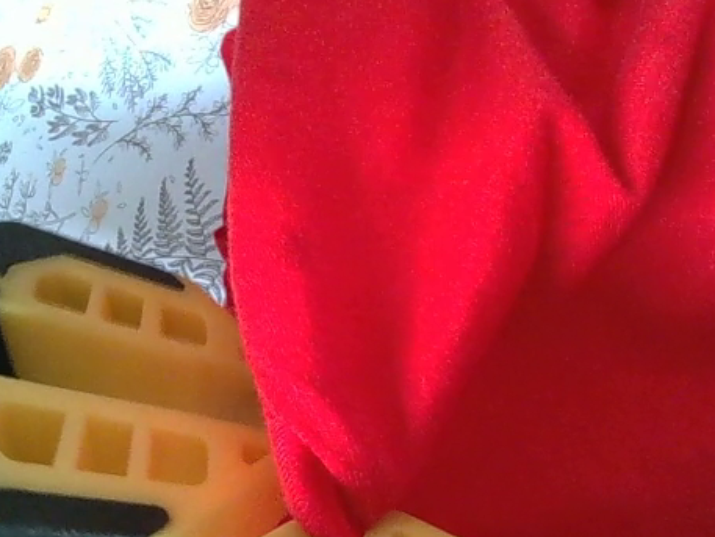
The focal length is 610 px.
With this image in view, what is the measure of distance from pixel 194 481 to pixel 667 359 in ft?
0.374

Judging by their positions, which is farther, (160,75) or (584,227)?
(160,75)

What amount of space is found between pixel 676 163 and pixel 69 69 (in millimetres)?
372

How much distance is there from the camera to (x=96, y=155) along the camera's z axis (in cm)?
35.7

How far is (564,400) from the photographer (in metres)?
0.153

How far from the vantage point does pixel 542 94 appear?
0.158 m

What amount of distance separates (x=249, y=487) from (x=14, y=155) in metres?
0.390

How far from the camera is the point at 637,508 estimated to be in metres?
0.141

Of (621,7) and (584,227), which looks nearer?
(584,227)

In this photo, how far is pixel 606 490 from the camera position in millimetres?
144

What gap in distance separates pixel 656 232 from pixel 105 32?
353 millimetres

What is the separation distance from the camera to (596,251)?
0.155 m

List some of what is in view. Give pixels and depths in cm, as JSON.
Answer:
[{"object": "shirt", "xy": [542, 248], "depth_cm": 15.8}]

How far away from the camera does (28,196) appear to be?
38.6 centimetres

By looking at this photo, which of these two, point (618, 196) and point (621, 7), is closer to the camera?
point (618, 196)

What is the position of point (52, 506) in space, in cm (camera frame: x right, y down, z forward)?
(-4.2, 3.3, 8.1)

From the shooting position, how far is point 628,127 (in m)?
0.161

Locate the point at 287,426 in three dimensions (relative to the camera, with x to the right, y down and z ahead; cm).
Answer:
(-1.0, 2.3, 8.7)
